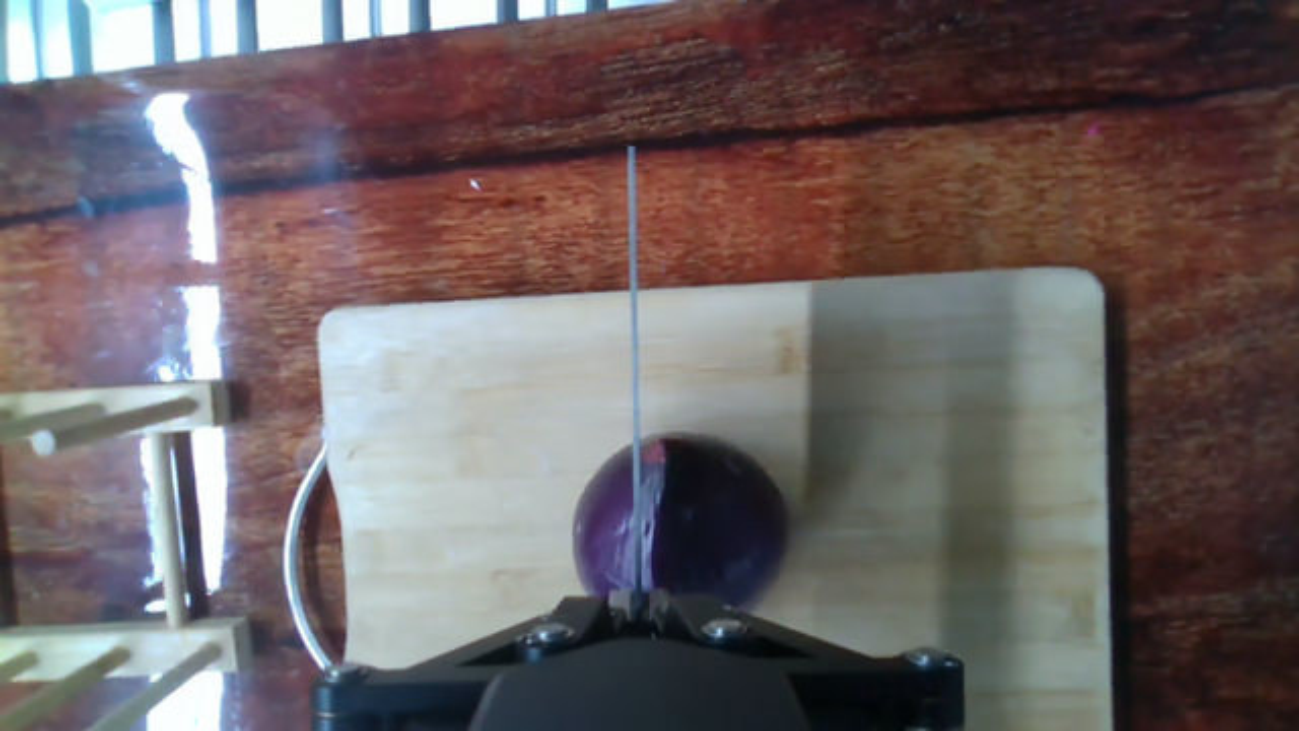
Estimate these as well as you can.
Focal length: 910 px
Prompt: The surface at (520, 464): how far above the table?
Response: It's 0.7 inches up.

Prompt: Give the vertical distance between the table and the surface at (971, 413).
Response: Its height is 0.7 inches.

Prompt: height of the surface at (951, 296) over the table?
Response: It's 0.7 inches up.

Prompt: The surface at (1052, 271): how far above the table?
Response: Its height is 0.6 inches.

